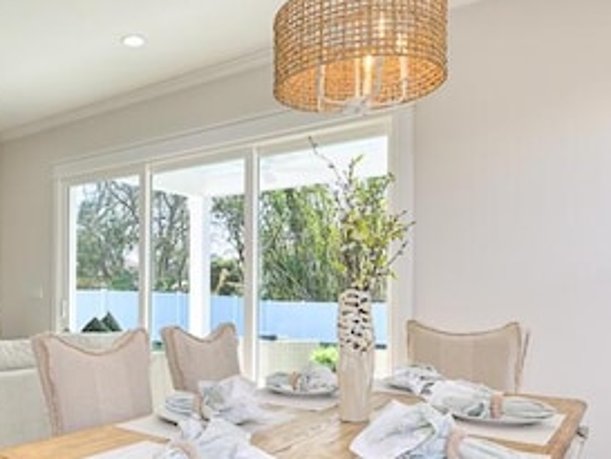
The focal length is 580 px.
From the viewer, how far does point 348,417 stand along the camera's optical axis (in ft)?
5.47

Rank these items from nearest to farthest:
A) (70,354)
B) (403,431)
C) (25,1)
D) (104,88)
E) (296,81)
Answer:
(403,431) < (70,354) < (296,81) < (25,1) < (104,88)

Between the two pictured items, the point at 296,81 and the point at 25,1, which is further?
the point at 25,1

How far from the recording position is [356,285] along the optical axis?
1.70 metres

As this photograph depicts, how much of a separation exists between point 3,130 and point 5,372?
4109mm

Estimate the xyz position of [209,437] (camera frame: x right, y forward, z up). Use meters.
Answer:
(-0.20, 1.13, -0.42)

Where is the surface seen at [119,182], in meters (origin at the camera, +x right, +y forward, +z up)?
(-1.72, 5.15, 0.43)

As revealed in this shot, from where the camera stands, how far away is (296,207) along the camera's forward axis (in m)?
4.24

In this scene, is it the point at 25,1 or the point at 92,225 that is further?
the point at 92,225

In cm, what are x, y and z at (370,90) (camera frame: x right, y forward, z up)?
(20, 232, 49)

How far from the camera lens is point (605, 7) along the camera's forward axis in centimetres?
344

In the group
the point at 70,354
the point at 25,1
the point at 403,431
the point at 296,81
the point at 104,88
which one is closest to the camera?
the point at 403,431

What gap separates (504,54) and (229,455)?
3.09 meters

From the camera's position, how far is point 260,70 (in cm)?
436

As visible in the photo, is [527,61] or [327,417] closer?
[327,417]

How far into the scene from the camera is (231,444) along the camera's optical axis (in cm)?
112

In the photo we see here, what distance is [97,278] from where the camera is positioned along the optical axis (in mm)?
5194

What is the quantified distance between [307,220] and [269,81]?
1025 millimetres

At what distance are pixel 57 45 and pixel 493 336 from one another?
130 inches

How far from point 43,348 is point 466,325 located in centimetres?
251

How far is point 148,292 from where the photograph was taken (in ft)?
16.0

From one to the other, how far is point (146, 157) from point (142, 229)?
62 cm

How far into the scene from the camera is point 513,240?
347cm
